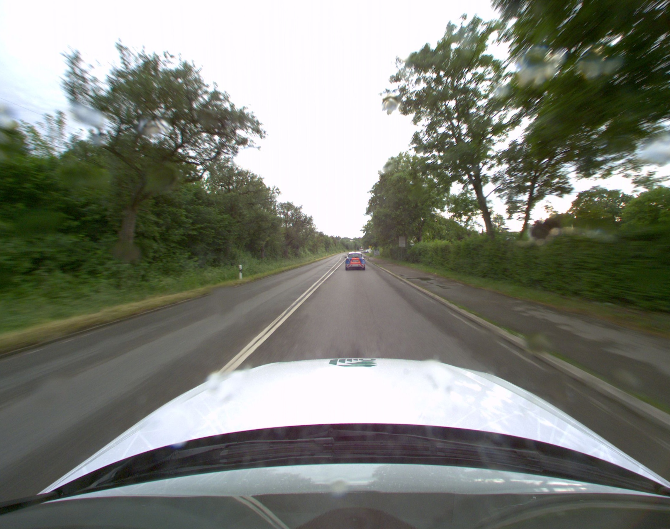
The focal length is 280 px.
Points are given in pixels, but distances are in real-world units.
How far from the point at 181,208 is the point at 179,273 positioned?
5980 millimetres

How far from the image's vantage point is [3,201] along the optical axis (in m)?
11.0

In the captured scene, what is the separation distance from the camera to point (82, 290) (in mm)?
10234

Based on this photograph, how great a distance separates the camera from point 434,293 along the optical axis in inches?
364

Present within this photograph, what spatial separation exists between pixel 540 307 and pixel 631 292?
195cm

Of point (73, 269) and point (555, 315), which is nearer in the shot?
point (555, 315)

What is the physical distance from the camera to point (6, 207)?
426 inches

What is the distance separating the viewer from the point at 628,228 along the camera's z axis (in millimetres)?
6181

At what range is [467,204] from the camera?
54.1 feet

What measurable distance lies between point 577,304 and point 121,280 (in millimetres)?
15337

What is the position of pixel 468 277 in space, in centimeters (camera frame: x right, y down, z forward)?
(592, 56, 1234)

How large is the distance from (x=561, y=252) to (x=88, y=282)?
52.4ft

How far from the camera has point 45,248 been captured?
1038 cm

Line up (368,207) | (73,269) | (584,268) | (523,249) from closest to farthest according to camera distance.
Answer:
(584,268) < (523,249) < (73,269) < (368,207)

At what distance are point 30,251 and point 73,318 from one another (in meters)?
5.69

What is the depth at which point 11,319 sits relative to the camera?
25.0ft

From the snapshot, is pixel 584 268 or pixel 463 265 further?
pixel 463 265

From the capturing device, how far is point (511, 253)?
438 inches

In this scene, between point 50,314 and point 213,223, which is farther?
point 213,223

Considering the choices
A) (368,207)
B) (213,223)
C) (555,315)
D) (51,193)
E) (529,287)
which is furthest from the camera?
(368,207)

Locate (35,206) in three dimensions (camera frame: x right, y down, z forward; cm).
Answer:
(-1299, -253, 1293)

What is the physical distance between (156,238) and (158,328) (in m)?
11.8

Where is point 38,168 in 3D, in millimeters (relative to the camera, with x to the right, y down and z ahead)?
(-11739, -3770, 11727)
